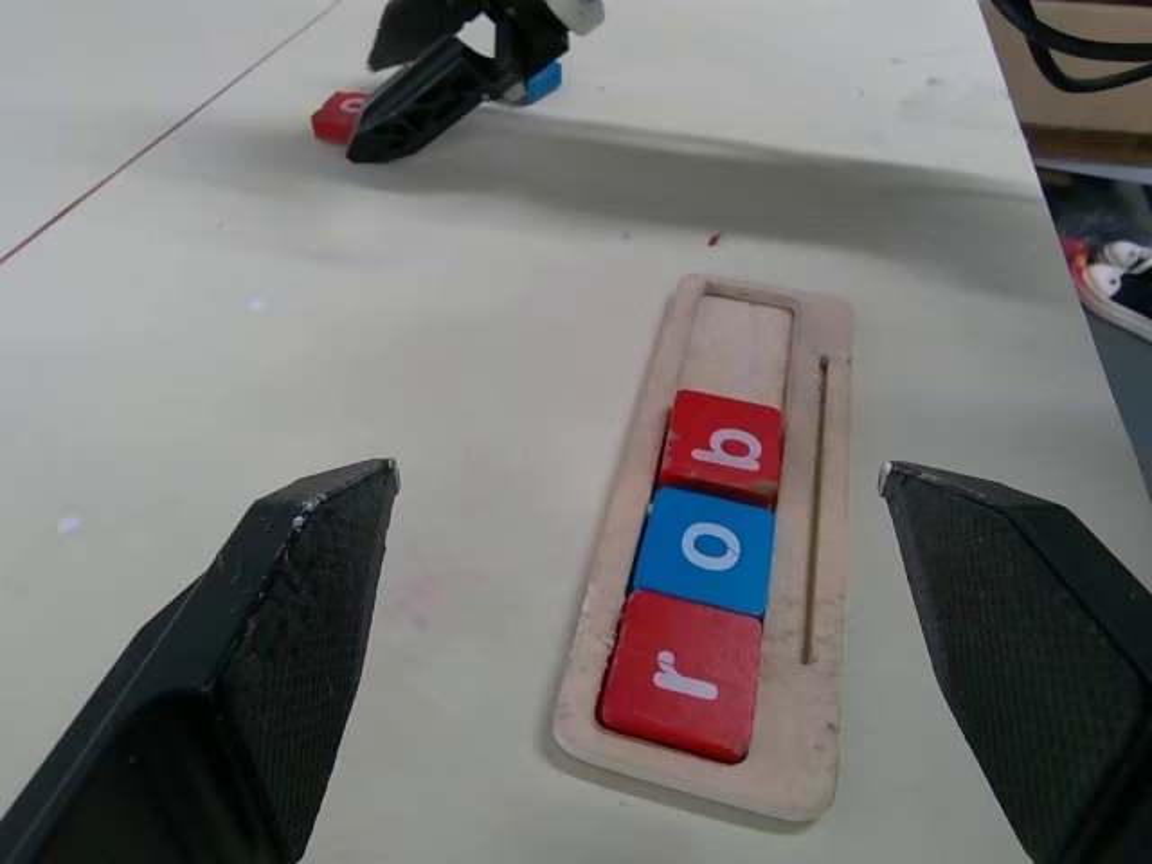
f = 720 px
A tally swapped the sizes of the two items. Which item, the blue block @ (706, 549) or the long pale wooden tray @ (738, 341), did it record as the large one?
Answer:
the blue block
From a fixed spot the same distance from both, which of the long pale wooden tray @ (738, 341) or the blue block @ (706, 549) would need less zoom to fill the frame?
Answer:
the long pale wooden tray
